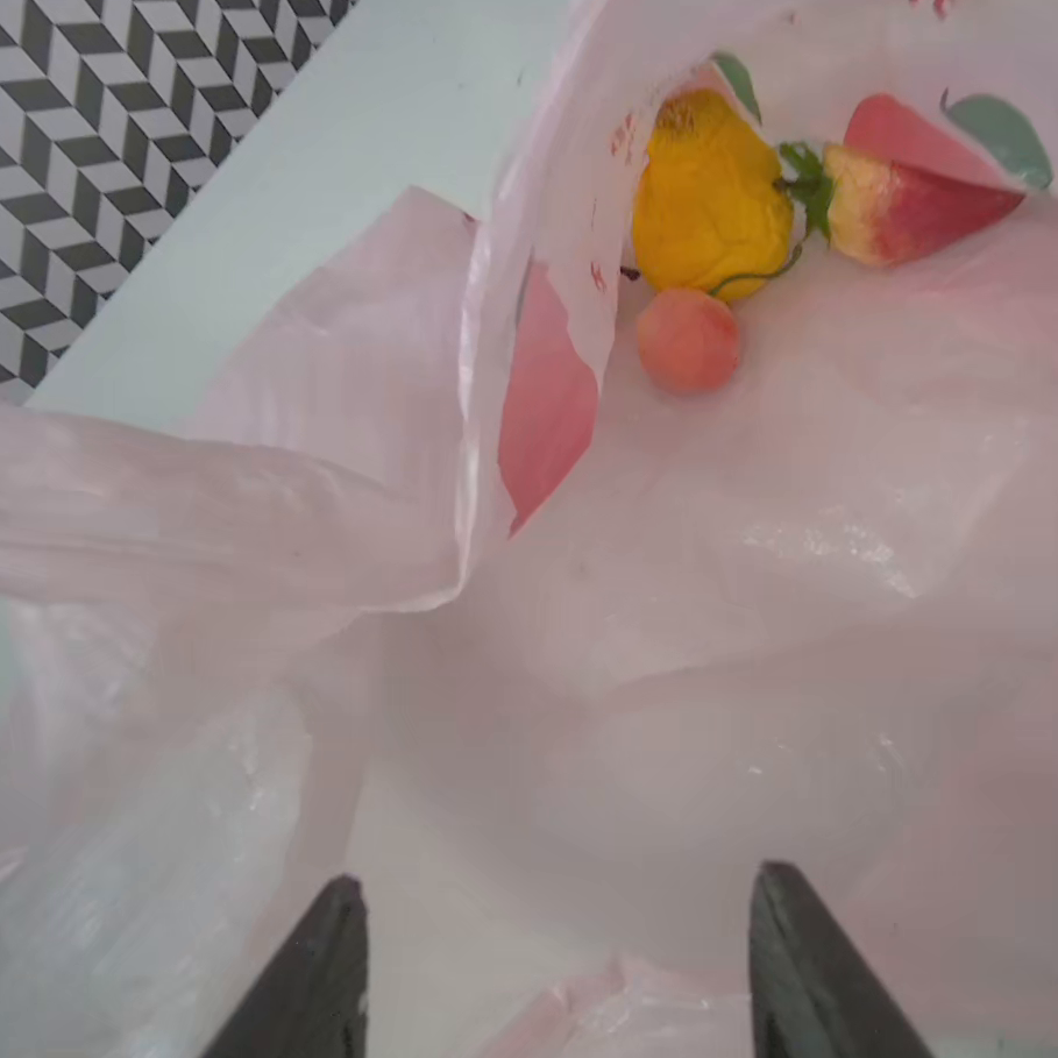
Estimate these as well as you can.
[request] In three-dimensional space, how far apart are the peach-coloured fruit at pixel <684, 329> and the bumpy yellow fruit at pixel <708, 198>, in centimetres?
[reply] Approx. 4.5 cm.
[request] need width of the peach-coloured fruit at pixel <684, 329>
(in centimetres)
[reply] Approx. 3.6 cm.
